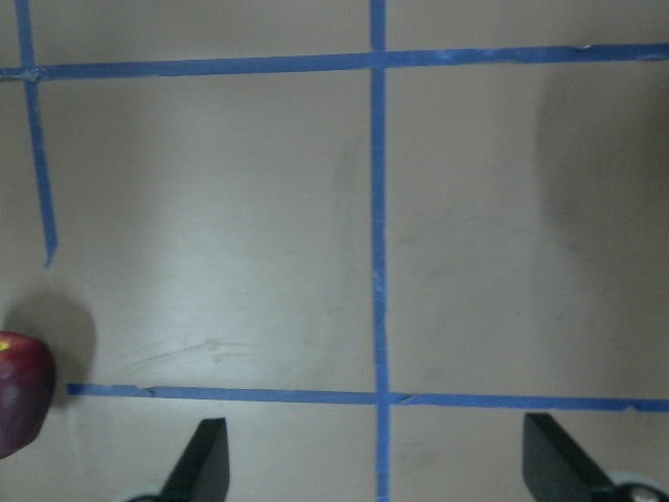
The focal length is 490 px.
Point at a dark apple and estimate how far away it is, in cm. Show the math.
Position in the image: (26, 361)
Endpoints: (27, 337), (27, 443)
Apparent size = 443 - 337 = 106 px
True size ≈ 7.8 cm
Distance from the camera = focal length × true size / apparent size = 490 × 7.8 / 106 = 36.1 cm
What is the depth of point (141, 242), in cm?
35.5
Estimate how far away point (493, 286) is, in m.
0.335
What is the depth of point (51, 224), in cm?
35.9
